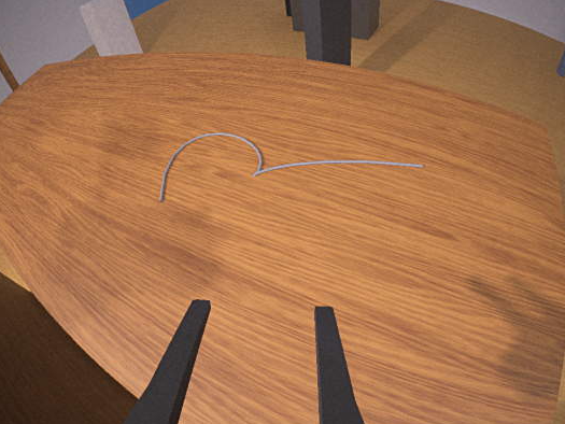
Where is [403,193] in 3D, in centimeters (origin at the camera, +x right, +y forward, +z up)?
(13.1, 31.7, 2.1)

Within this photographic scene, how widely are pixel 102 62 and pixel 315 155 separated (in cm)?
76.2

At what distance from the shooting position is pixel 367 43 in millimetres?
2221

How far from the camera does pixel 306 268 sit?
27.9cm

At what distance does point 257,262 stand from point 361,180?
14.6cm

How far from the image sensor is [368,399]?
203 millimetres

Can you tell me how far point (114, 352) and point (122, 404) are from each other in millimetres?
742

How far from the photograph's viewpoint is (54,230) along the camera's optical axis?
350 mm

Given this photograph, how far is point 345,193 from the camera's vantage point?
1.068ft

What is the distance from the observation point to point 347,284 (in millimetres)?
265

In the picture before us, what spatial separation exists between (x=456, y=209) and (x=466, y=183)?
0.148 feet

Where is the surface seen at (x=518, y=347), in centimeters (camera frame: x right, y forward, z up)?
(21.3, 20.1, -12.1)

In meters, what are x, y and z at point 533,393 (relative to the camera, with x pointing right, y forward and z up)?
(0.222, 0.172, -0.158)

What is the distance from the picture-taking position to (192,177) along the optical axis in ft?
1.21

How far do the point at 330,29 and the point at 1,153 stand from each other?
1.37 metres

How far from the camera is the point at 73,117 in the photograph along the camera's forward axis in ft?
1.77

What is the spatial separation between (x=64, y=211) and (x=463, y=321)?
1.670ft

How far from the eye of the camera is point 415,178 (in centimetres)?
32.7
